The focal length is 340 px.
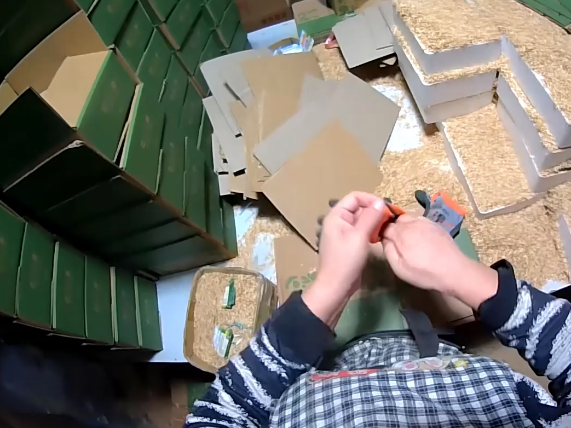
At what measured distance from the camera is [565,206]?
0.527m

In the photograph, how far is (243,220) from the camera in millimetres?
880

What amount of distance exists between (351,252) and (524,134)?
48.1 cm

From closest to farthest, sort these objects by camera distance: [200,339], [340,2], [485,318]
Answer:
[485,318]
[200,339]
[340,2]

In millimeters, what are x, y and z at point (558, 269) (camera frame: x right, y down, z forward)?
(578, 136, 544)

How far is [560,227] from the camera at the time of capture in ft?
1.746

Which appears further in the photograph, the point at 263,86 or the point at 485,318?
the point at 263,86

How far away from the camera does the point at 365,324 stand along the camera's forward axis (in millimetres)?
646

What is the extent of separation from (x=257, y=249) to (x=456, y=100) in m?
0.593

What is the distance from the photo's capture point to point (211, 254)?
782 millimetres

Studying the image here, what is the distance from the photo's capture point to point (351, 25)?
868 mm

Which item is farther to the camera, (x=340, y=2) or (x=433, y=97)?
(x=340, y=2)

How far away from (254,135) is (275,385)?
529 mm

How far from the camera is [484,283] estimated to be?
330 mm

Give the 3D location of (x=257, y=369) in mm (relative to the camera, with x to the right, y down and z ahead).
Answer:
(-38, 174, 351)

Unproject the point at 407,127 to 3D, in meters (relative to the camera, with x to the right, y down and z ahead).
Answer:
(0.319, -0.228, 0.825)

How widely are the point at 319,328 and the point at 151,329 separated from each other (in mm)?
604

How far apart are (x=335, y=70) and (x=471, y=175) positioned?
51.8cm

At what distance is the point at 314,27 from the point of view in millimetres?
1038

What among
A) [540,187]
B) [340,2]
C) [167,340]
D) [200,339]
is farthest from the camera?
[340,2]

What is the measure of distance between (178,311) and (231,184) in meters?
0.372

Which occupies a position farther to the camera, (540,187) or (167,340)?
(167,340)

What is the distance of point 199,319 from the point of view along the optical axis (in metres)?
0.734
